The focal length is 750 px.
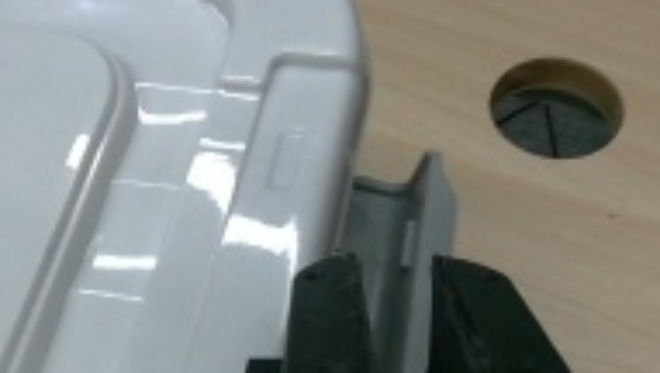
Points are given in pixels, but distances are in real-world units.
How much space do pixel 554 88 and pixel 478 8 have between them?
47 millimetres

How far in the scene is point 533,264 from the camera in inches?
9.95

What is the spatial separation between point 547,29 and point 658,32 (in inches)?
1.71

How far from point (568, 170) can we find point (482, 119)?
3.9 cm

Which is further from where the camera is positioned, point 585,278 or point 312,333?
point 585,278

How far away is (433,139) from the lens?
0.29 m

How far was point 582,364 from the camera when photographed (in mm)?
230

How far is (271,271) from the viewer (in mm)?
123

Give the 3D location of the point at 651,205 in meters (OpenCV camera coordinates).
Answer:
(0.112, 0.007, 0.262)

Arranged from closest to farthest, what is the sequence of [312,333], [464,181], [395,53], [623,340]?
[312,333]
[623,340]
[464,181]
[395,53]

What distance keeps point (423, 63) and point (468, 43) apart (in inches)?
0.84

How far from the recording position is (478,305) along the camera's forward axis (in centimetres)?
9.1

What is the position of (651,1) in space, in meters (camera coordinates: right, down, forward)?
(0.133, -0.076, 0.319)

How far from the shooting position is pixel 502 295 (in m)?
0.09

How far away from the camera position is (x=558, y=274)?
0.819ft

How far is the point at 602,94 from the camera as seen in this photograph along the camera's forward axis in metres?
0.30

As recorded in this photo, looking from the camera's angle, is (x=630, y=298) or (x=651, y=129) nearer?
(x=630, y=298)

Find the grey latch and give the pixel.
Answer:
(406,226)
